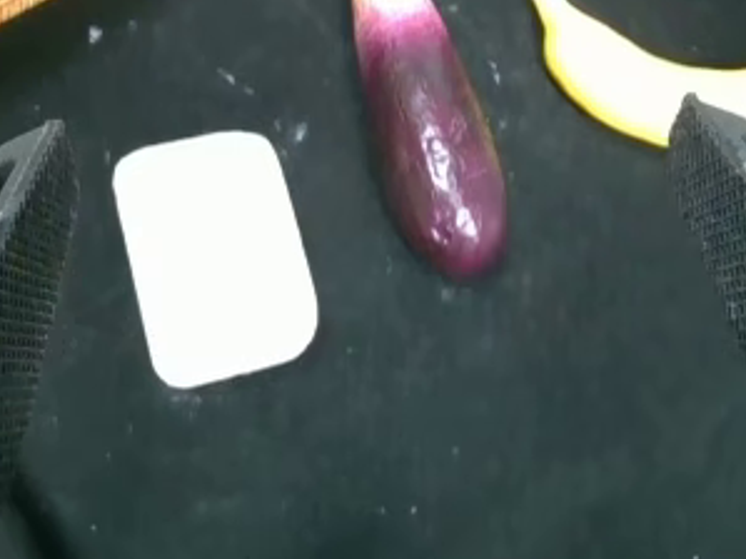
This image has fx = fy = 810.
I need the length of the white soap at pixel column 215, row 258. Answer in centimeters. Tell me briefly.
8.6 centimeters, roughly.
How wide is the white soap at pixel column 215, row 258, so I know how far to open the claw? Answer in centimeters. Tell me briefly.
About 6.0 centimeters, judging by the image.
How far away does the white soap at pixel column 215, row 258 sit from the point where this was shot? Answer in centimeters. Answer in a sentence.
The white soap at pixel column 215, row 258 sits about 28.1 centimeters away.
